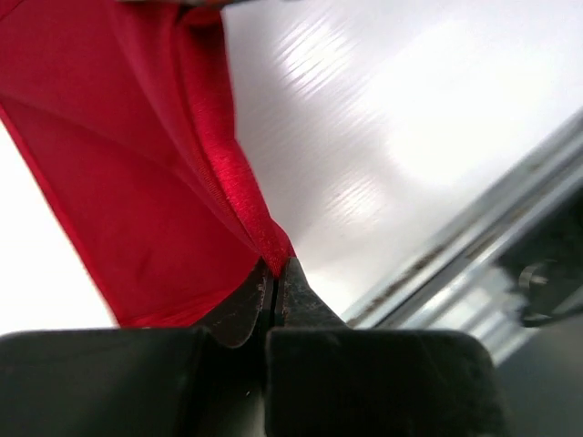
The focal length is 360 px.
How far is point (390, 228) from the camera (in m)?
0.287
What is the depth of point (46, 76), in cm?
23.5
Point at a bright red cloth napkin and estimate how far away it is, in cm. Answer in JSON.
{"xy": [116, 99], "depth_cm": 24.2}
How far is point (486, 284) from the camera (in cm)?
30.4
